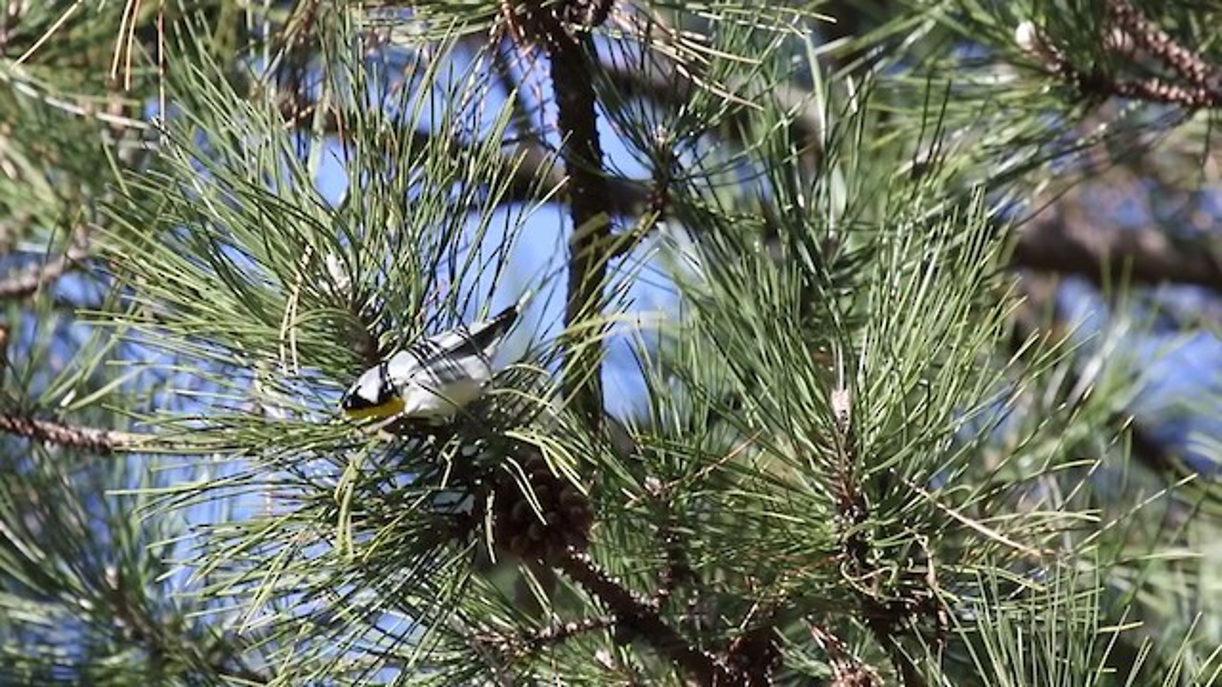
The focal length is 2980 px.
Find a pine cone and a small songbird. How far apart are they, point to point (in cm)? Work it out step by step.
Pine cone: pixel (543, 520), depth ~ 177.5 cm
Small songbird: pixel (432, 374), depth ~ 172.6 cm
Difference in the image plane ~ 10.7 cm
Depth difference = 177.5 - 172.6 = 4.9 cm
Straight-line distance = sqrt(difference in the image plane**2 + depth difference**2) = sqrt(10.7**2 + 4.9**2) = 11.8 cm
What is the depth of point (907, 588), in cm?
189.9
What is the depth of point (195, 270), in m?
1.778
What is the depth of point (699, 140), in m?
2.113
